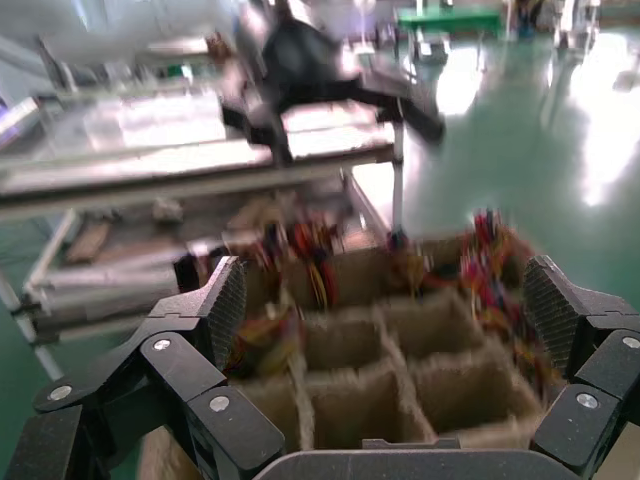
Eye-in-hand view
lens-to-point <348, 199> distance (centimetres): 172
estimated 3D distance, point <3, 357> to point <18, 123> (centimetres): 107
depth of point <18, 123> (centimetres): 142
point <368, 251> camera distance (centimetres): 50
est. distance point <348, 199> to point <317, 264> (centimetres): 124
point <317, 264> camera range (centimetres): 49
far object point <326, 418> vs point <3, 357>: point <3, 357>
